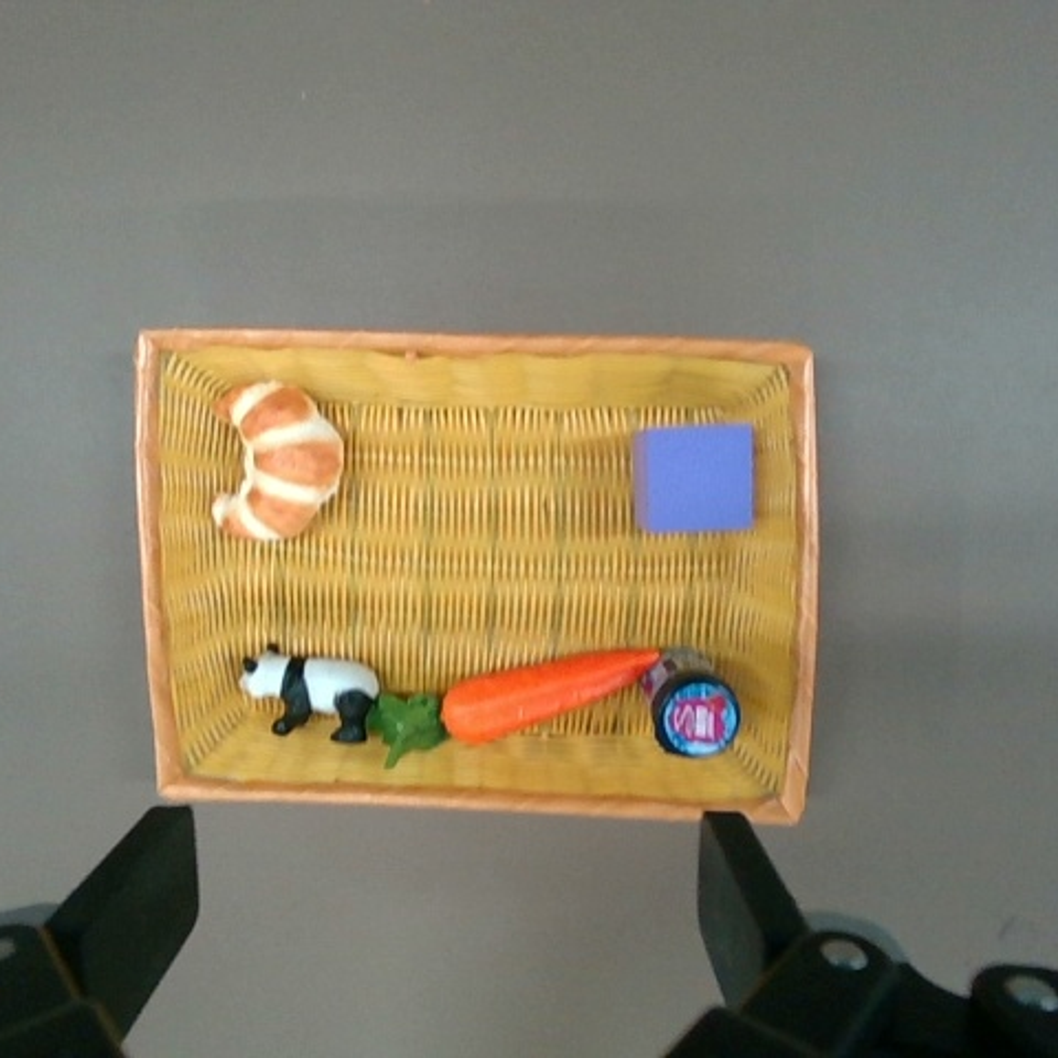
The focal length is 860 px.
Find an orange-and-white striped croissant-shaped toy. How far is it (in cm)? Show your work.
Location: (289, 441)
Edges: (276, 539), (279, 385)
Apparent size = sqrt((279 - 276)^2 + (539 - 385)^2) = 154 px
Actual size ≈ 9.4 cm
Depth = focal length * actual size / apparent size = 860 * 9.4 / 154 = 52.5 cm
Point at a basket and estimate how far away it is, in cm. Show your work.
Location: (477, 545)
Edges: (142, 569), (814, 581)
Apparent size = sqrt((814 - 142)^2 + (581 - 569)^2) = 672 px
Actual size ≈ 39.7 cm
Depth = focal length * actual size / apparent size = 860 * 39.7 / 672 = 50.8 cm
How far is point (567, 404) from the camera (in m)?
0.545
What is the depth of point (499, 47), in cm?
53.8
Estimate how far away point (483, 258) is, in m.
0.549
